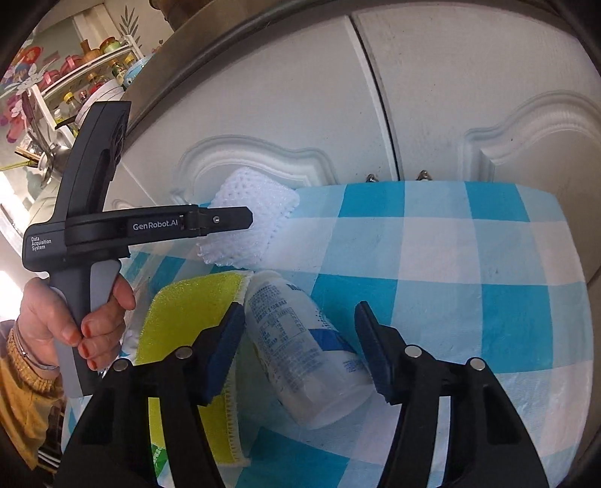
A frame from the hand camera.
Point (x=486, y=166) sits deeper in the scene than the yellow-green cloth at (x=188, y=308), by 25 mm.
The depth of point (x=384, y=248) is 155 mm.
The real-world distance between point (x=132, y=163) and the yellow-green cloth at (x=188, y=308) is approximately 335 mm.
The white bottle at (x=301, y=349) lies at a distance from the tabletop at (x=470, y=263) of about 117 mm.
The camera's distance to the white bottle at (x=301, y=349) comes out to 88 mm.
